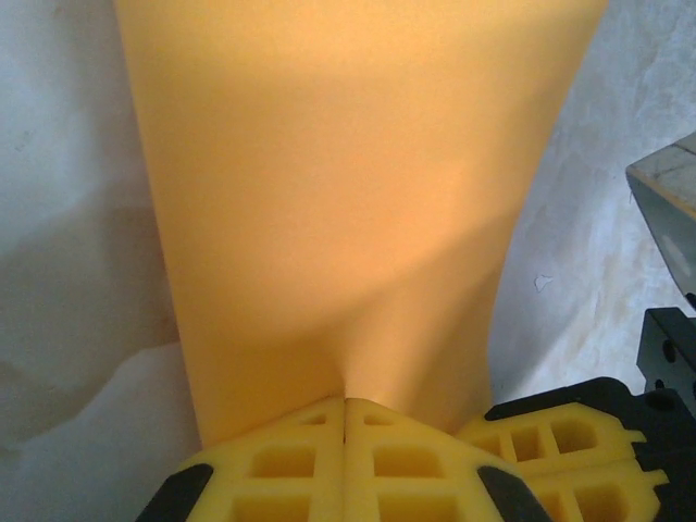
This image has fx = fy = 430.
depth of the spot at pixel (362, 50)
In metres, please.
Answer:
0.076 m.
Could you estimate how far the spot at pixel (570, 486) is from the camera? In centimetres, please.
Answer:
9.8 cm.
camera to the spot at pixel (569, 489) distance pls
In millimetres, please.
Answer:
98 mm.
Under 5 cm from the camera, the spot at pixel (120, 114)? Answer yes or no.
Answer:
No.
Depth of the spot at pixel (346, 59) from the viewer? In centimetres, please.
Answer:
7.4 cm.
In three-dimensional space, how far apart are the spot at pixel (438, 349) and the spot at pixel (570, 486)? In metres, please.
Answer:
0.043 m.
